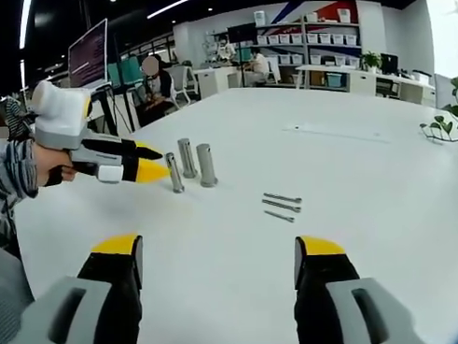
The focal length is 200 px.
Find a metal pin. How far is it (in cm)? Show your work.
Position in the image: (190, 172)
Edge pixels: (184, 138), (191, 178)
Apparent size = √((191 − 184)² + (178 − 138)²) = 41 px
Actual size ≈ 6.9 cm
Distance from the camera = focal length × actual size / apparent size = 200 × 6.9 / 41 = 33.7 cm
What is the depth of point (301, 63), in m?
4.198
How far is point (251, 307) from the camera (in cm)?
12.6
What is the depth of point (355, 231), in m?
0.165
